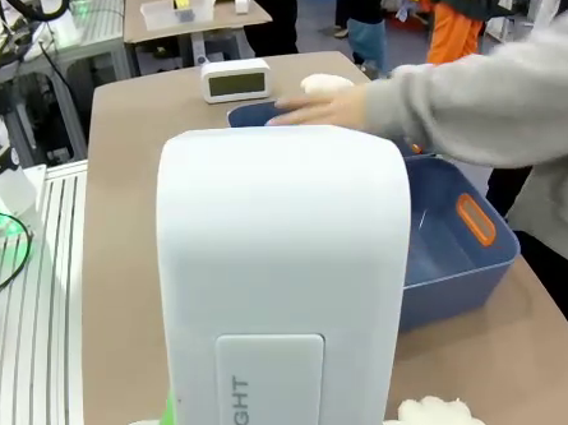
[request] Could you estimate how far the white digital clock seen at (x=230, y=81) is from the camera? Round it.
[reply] 33 in
